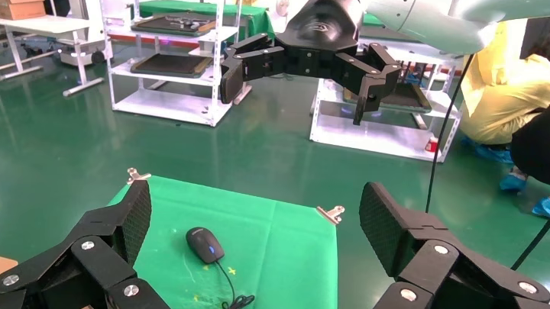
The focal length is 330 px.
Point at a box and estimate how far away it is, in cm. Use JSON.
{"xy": [17, 2], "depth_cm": 280.5}
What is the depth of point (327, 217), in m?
0.869
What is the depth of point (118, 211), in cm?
12.8
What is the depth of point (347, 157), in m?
2.218
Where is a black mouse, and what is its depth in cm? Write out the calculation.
Location: (206, 247)
Endpoints: (193, 228), (215, 261)
Apparent size = √((215 − 193)² + (261 − 228)²) = 40 px
Real size ≈ 9.0 cm
Depth = focal length × real size / apparent size = 330 × 9.0 / 40 = 74.2 cm
